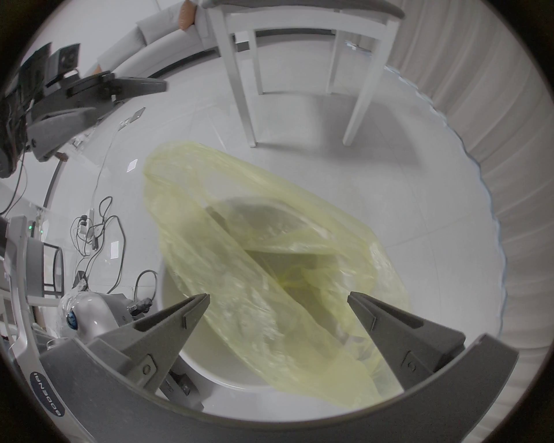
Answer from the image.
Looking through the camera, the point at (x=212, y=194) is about 34.3 cm away.
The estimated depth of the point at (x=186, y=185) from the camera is 35.8 cm.
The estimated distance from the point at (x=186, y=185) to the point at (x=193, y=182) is 2.3 cm.
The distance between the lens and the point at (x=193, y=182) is 35.6 cm.
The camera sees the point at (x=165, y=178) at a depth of 37.6 cm.
